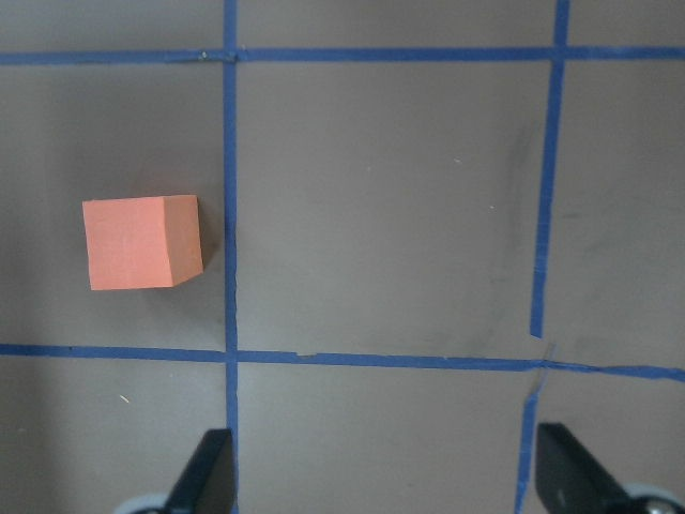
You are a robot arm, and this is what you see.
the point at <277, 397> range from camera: 16.2 inches
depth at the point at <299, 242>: 15.4 inches
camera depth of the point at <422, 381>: 15.8 inches
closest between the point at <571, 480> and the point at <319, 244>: The point at <571, 480>
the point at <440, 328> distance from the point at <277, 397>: 5.7 inches
